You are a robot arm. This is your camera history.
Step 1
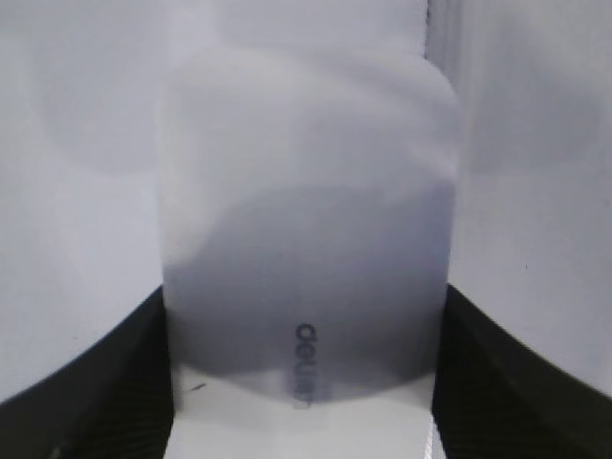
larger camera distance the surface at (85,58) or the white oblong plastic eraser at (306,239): The surface at (85,58).
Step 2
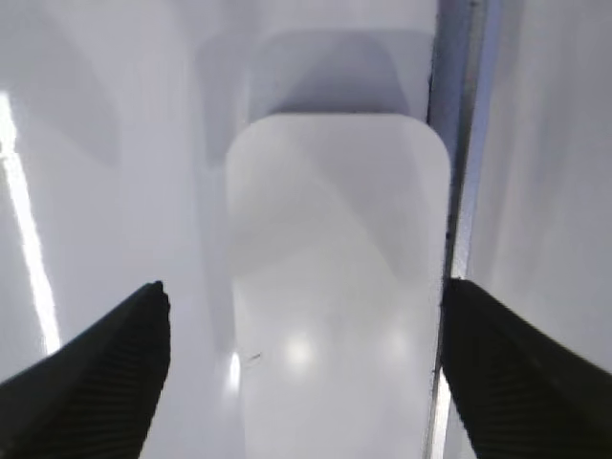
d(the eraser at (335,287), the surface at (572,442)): 10 centimeters.
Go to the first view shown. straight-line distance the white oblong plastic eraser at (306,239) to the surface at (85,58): 23 centimeters.
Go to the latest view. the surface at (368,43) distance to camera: 15 centimeters.
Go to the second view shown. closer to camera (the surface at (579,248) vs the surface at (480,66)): The surface at (480,66).
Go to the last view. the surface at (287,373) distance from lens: 18 centimeters.
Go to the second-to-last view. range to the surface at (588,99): 33 centimeters.
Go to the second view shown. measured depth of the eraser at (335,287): 16 centimeters.
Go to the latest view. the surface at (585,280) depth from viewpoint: 19 centimeters.
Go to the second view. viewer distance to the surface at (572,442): 6 centimeters.
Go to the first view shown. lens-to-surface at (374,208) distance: 10 centimeters.
